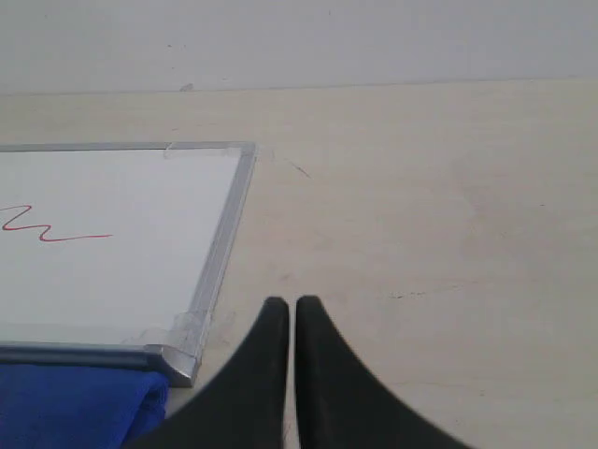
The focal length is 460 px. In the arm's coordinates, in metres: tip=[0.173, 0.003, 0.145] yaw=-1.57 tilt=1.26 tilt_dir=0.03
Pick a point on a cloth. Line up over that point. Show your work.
Cloth: pixel (79, 407)
Spot straight below the gripper: below the image
Gap right in the image ≈ -0.129 m
Gap up in the image ≈ 0.058 m
Image right, in the arm's axes = (cos(yaw), sin(yaw)) = (cos(-1.57), sin(-1.57)) = (0.001, -1.000)
Image up, in the arm's axes = (-sin(yaw), cos(yaw)) = (1.000, 0.001)
Move = gap right × image right + gap up × image up = -0.129 × (0.001, -1.000) + 0.058 × (1.000, 0.001) = (0.058, 0.129) m
Goal = tip + move = (0.173, 0.003) + (0.058, 0.129) = (0.231, 0.132) m
Distance to move = √(0.058² + 0.129²) = 0.141 m
Lined up before the move (within 0.02 m)? 0.141 ≥ 0.02, so no
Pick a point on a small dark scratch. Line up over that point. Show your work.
Small dark scratch: pixel (300, 169)
Spot straight below the gripper: below the image
Gap right in the image ≈ -0.010 m
Gap up in the image ≈ 0.338 m
Image right, in the arm's axes = (cos(yaw), sin(yaw)) = (cos(-1.57), sin(-1.57)) = (0.001, -1.000)
Image up, in the arm's axes = (-sin(yaw), cos(yaw)) = (1.000, 0.001)
Move = gap right × image right + gap up × image up = -0.010 × (0.001, -1.000) + 0.338 × (1.000, 0.001) = (0.338, 0.010) m
Goal = tip + move = (0.173, 0.003) + (0.338, 0.010) = (0.511, 0.013) m
Distance to move = √(0.338² + 0.010²) = 0.338 m
Lined up before the move (within 0.02 m)? 0.338 ≥ 0.02, so no
